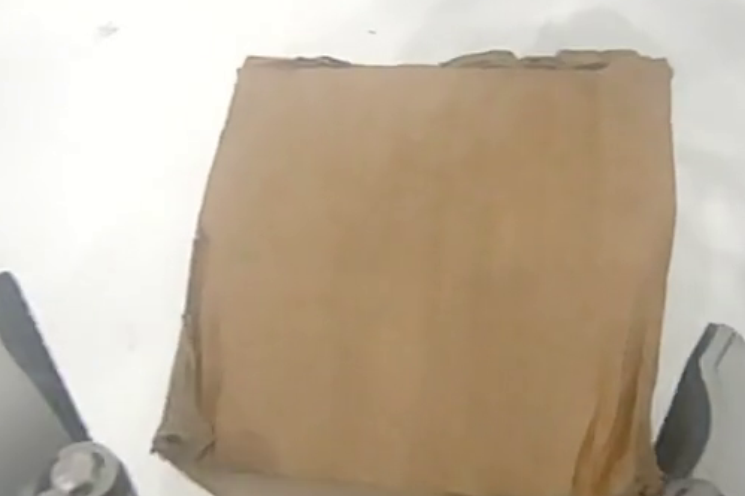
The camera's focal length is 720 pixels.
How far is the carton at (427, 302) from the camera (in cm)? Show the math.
True span ~ 7.5 cm
Edges: (186, 287), (662, 318)
Span in the image = sqrt((662 - 186)**2 + (318 - 287)**2) = 477 px
Depth = focal length * true span / span in the image = 720 * 7.5 / 477 = 11.3 cm
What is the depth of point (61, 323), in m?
0.222
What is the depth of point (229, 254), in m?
0.117
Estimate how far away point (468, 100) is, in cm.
12.2
